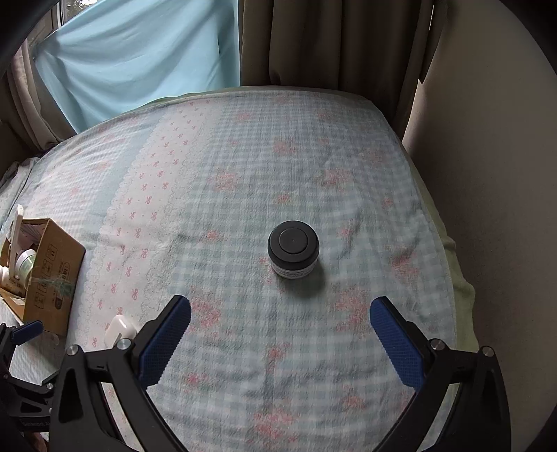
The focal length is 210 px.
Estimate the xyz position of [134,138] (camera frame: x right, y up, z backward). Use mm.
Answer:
(-369, 256, -415)

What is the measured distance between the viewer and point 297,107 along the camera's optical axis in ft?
1.417

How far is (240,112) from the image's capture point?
0.429 metres

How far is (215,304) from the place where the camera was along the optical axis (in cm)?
23.2

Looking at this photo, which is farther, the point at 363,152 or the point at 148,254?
the point at 363,152

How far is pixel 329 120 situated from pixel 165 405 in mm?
565

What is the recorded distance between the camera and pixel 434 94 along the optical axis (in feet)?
1.224

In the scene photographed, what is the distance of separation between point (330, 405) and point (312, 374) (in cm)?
4.3

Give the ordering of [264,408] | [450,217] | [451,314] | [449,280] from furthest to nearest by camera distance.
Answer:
[450,217] > [449,280] > [451,314] > [264,408]

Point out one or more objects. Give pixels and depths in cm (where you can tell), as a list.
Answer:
- black lid [293, 249]: 21.4 cm
- wall [487, 139]

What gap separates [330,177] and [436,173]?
395 millimetres

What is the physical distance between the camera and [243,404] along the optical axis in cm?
17.3

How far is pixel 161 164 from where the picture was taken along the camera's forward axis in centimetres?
35.1

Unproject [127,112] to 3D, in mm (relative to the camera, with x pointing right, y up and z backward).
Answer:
(-501, 417, -486)

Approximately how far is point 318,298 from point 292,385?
0.102 metres

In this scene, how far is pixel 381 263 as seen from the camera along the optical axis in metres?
0.245

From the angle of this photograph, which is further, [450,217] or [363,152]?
[450,217]

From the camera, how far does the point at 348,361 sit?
192 mm
